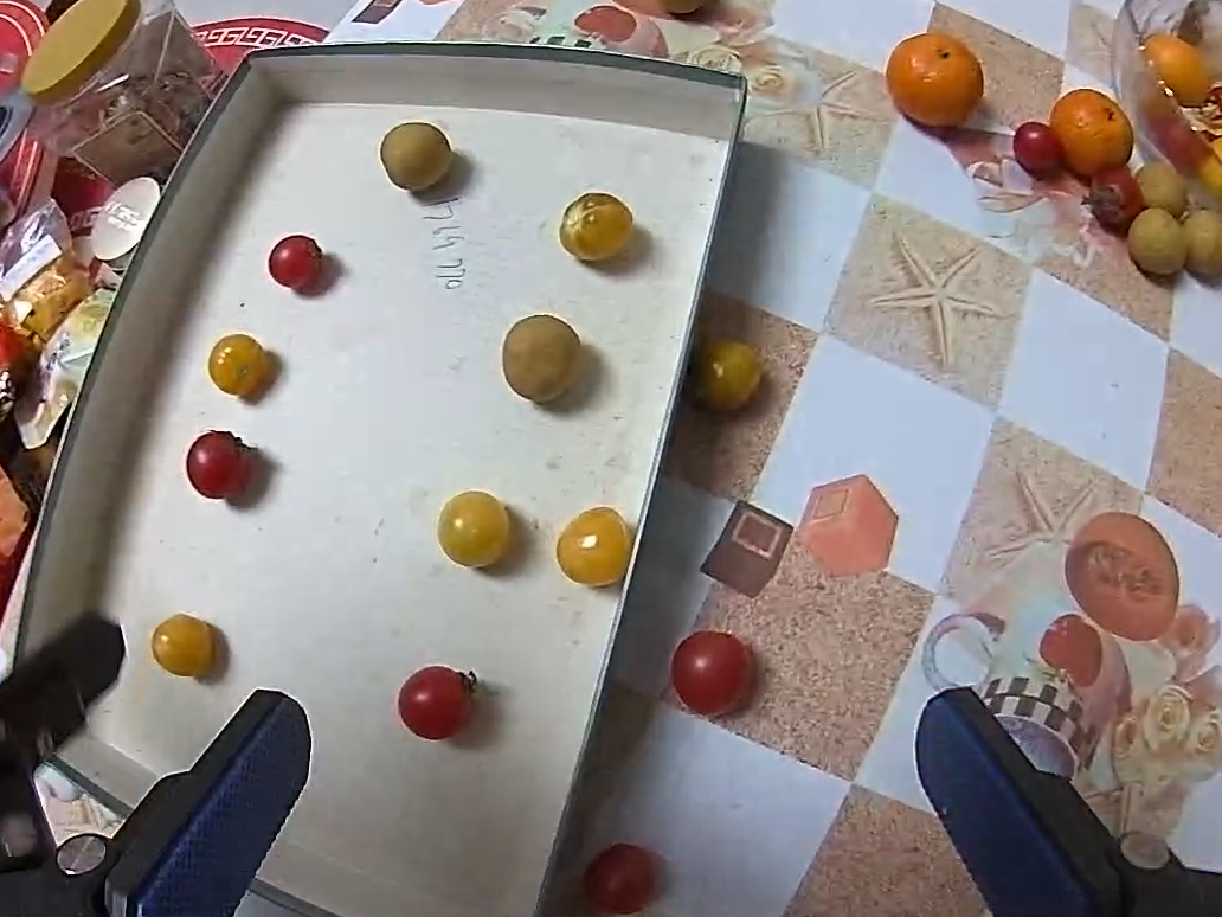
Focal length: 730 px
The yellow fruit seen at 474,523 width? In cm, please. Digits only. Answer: 2.1
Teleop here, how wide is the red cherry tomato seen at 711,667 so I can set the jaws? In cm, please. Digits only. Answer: 2.3
